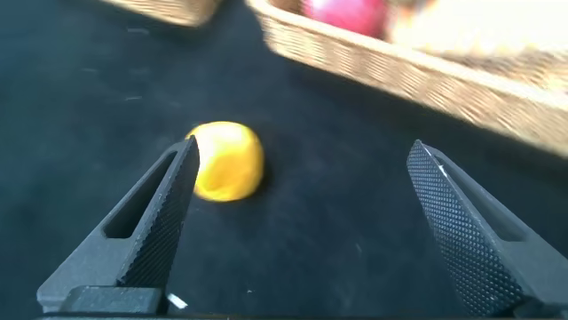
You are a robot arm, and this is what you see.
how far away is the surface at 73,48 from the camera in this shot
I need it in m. Depth: 0.389 m.
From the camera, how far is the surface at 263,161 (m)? That's 0.288 m.
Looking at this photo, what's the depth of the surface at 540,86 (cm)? It's about 23.7 cm away.
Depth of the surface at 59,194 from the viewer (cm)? It's roughly 34.5 cm from the lens.
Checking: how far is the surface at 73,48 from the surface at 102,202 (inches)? It's about 8.9 in.
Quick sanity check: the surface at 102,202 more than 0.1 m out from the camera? Yes.
